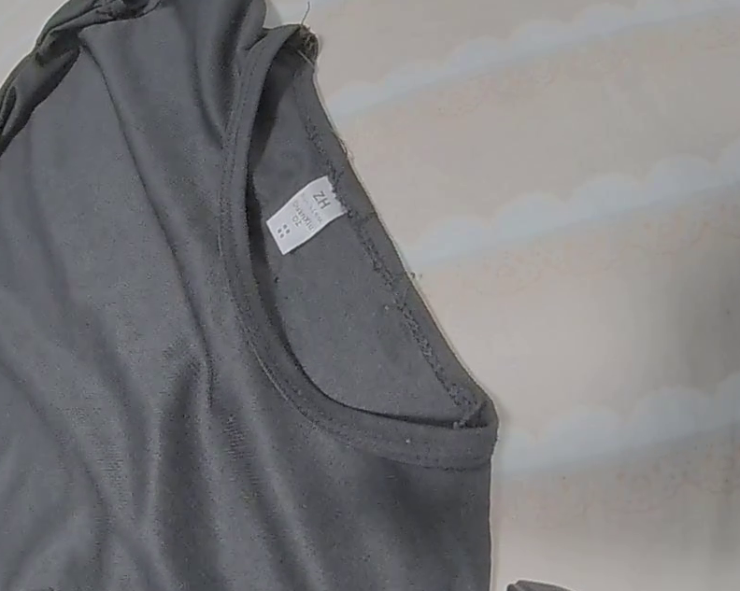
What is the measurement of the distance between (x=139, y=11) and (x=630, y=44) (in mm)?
270

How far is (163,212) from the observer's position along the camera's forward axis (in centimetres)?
21.5

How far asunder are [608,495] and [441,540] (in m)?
0.055

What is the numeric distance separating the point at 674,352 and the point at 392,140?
0.425 ft

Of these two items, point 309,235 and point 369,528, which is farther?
point 309,235

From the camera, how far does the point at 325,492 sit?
159 millimetres

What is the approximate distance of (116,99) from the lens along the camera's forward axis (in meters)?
0.246

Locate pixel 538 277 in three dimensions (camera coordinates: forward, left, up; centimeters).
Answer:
(16.7, -5.8, 0.7)

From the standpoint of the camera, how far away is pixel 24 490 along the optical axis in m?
0.193

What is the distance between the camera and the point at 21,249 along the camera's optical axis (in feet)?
0.799

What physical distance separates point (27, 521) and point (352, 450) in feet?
0.581

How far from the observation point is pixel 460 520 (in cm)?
14.6

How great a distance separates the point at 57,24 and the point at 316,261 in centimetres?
28.0

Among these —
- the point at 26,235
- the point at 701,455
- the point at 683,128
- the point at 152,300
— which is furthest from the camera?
the point at 26,235

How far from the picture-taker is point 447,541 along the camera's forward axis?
0.144 meters

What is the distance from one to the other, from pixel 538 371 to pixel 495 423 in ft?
0.074

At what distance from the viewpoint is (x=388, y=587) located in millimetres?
144

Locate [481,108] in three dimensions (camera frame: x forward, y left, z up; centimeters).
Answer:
(19.2, -4.6, 7.4)

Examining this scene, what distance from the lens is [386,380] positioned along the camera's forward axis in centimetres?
16.8

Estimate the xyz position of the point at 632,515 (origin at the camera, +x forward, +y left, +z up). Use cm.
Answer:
(13.7, -8.5, -6.5)

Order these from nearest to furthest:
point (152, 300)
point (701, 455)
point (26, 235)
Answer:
point (701, 455), point (152, 300), point (26, 235)

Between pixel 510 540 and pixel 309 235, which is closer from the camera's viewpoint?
pixel 510 540

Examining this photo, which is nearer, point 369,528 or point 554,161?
point 369,528
